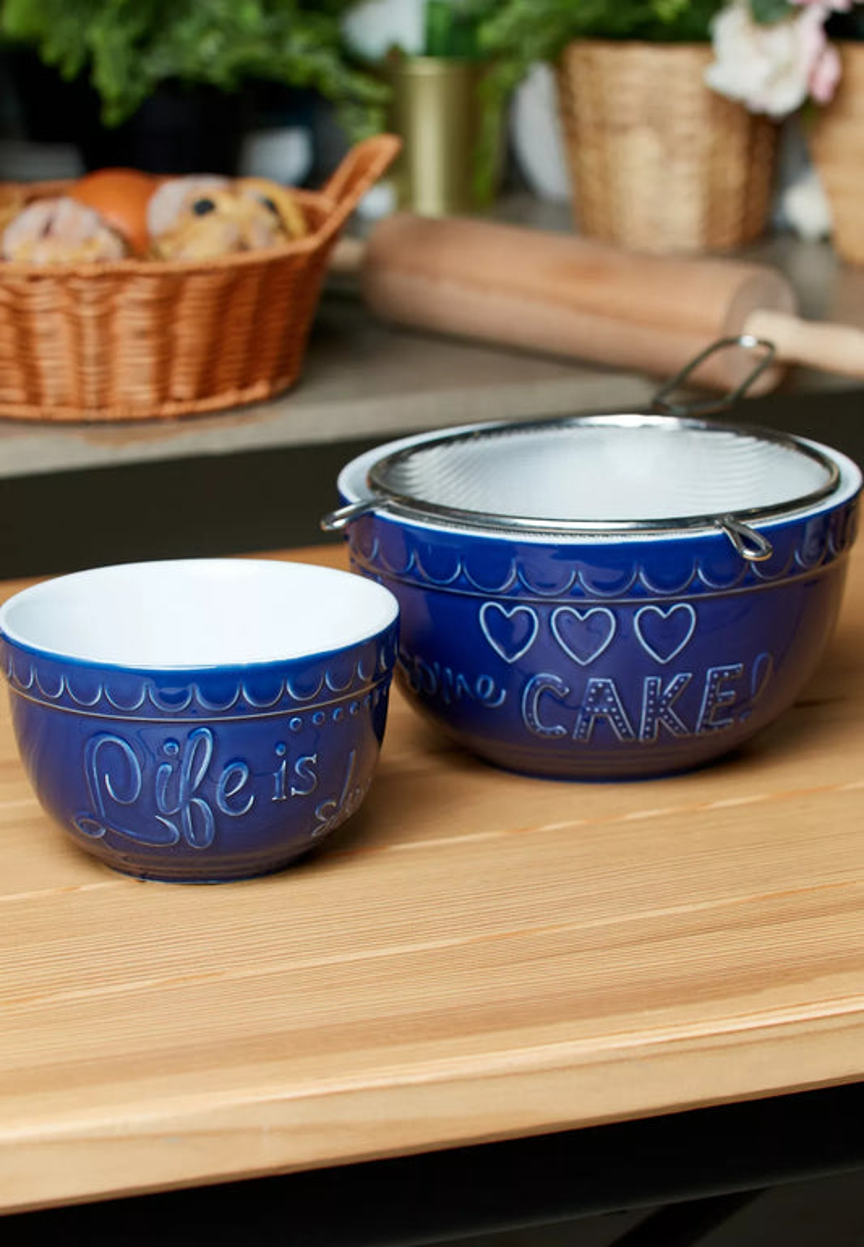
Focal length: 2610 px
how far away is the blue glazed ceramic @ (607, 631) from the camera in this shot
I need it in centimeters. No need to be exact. 102 cm
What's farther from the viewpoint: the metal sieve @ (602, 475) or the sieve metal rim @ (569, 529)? the metal sieve
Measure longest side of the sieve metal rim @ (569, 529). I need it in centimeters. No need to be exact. 20 cm
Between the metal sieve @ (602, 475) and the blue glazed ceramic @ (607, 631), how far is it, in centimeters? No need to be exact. 17 cm
